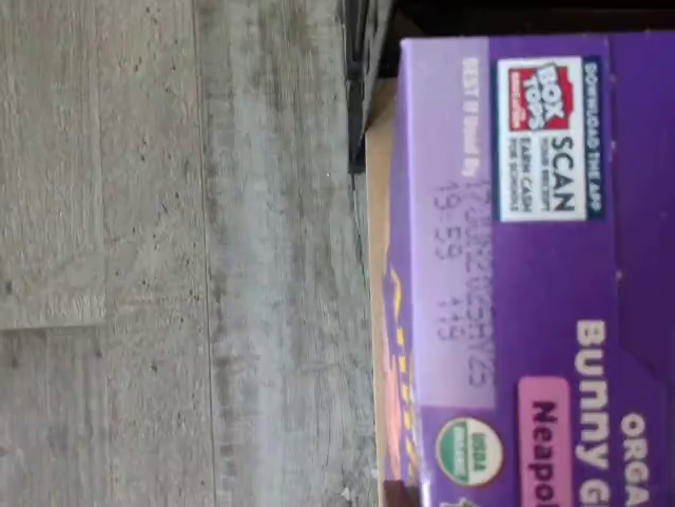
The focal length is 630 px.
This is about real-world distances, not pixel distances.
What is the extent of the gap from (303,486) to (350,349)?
8.1 cm

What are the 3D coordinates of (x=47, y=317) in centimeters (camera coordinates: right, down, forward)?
(-16.7, 2.9, 35.9)

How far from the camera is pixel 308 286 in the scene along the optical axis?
14.45 inches

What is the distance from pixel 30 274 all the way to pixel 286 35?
19.9 cm

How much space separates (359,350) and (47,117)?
8.70 inches

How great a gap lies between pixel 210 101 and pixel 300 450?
0.206m

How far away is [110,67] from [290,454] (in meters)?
0.244

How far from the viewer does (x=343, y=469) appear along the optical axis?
364 millimetres

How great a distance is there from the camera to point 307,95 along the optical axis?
14.63 inches

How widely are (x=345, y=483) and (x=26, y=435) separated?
180 millimetres

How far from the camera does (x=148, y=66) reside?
367 mm

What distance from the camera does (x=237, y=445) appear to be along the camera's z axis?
361mm

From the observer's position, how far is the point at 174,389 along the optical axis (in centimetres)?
36.0

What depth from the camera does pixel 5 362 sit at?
35.7cm

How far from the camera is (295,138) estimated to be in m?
0.370

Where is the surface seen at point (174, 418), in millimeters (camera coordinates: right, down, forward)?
(-97, 86, 360)

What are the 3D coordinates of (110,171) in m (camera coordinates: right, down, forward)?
(-0.135, -0.053, 0.364)

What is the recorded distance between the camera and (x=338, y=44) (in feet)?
1.226
